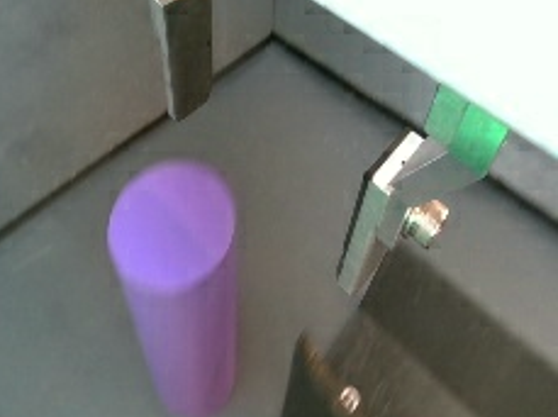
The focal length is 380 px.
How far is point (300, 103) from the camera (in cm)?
35.1
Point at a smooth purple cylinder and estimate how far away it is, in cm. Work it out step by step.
Pixel: (171, 230)
Edges: (123, 290), (235, 290)
Size in the image = 235 - 123 = 112 px
Actual size ≈ 4.5 cm
Distance from the camera = focal length * actual size / size in the image = 380 * 4.5 / 112 = 15.3 cm
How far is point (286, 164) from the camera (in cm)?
31.3
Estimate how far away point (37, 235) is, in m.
0.277
